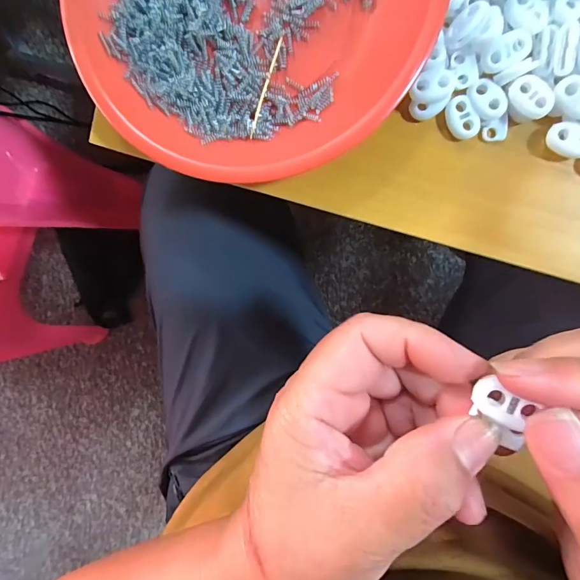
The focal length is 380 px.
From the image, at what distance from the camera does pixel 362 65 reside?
19.8cm

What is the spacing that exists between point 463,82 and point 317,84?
0.249ft

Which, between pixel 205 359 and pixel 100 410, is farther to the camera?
pixel 100 410

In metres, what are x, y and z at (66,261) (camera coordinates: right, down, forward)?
(-0.493, -0.064, 0.830)

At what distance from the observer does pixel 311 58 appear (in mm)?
208

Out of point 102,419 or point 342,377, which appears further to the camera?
point 102,419

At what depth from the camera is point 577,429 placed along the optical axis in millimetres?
106

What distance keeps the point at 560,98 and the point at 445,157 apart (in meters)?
0.056

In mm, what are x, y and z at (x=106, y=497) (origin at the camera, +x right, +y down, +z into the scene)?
(-432, 487, 883)

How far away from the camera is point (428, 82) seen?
0.192 metres

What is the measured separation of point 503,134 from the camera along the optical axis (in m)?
0.198

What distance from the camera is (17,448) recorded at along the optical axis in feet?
3.007

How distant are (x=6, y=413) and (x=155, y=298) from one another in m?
0.870

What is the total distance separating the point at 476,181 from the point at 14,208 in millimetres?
524

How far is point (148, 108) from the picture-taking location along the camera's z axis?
212 mm

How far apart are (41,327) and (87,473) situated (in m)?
0.457

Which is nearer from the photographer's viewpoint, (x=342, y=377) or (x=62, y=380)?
(x=342, y=377)

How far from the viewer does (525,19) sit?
0.182 metres

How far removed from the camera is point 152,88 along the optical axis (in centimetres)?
21.2

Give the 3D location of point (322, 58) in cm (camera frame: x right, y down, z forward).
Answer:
(1.8, -12.8, 20.7)

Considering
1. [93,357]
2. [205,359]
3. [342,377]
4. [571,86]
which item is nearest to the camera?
[342,377]

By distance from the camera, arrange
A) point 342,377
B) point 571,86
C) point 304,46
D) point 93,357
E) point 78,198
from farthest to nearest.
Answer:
1. point 93,357
2. point 78,198
3. point 304,46
4. point 571,86
5. point 342,377

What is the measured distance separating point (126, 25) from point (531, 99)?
21.8cm
